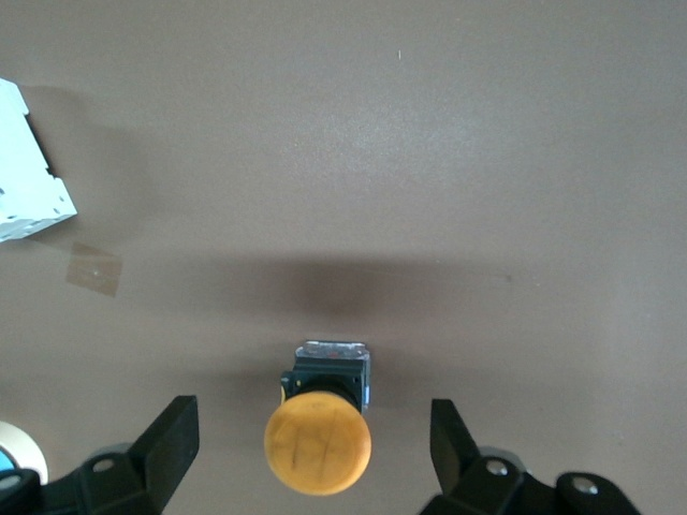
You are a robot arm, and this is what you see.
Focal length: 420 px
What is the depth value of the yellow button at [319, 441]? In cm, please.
14.7 centimetres from the camera.
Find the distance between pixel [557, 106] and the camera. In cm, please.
It's roughly 20.1 centimetres from the lens.
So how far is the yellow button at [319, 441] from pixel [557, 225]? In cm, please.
They're about 15.4 centimetres apart.
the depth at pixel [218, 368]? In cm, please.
Pixel [218, 368] sits about 22.8 centimetres away.
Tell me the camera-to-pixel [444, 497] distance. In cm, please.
Around 9.0 centimetres.
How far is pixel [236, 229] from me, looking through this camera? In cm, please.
Somewhere near 21.8 centimetres.
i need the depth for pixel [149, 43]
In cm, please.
About 20.8 centimetres from the camera.
